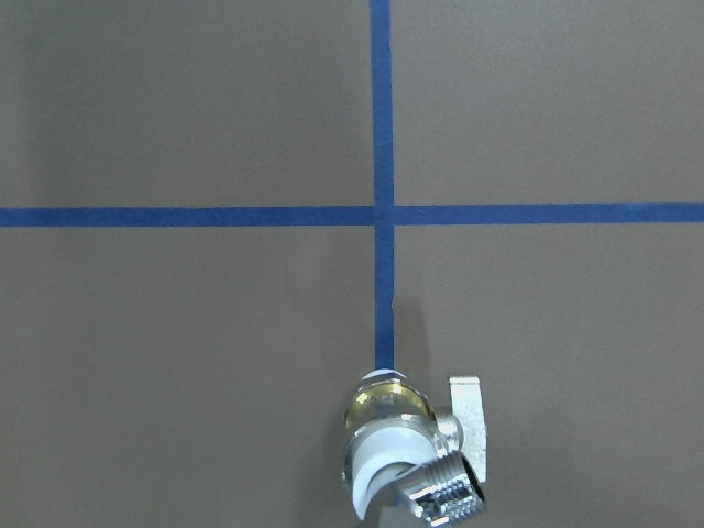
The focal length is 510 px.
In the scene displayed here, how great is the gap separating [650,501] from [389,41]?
274mm

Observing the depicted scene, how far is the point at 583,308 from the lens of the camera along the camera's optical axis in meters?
0.259

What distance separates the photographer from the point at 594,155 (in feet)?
0.827

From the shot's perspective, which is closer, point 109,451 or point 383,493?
point 383,493

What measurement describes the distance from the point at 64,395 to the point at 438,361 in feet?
0.657

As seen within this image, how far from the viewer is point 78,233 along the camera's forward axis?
0.264 m

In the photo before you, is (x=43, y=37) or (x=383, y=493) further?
(x=43, y=37)

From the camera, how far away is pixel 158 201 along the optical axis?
26.1 centimetres

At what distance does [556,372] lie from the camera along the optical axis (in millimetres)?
262

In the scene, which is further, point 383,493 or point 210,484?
point 210,484

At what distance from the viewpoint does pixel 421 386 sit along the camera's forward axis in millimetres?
265

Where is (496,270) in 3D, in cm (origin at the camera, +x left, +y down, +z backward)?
(-7.4, 0.4, -25.9)

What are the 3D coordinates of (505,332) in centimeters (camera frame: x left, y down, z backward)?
(-7.9, 3.6, -26.1)

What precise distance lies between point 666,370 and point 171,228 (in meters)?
0.265

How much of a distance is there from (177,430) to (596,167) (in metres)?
0.256

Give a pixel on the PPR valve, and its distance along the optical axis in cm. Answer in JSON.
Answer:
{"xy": [386, 422], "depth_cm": 19.1}

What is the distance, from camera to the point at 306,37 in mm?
252

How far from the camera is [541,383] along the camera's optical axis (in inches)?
10.35
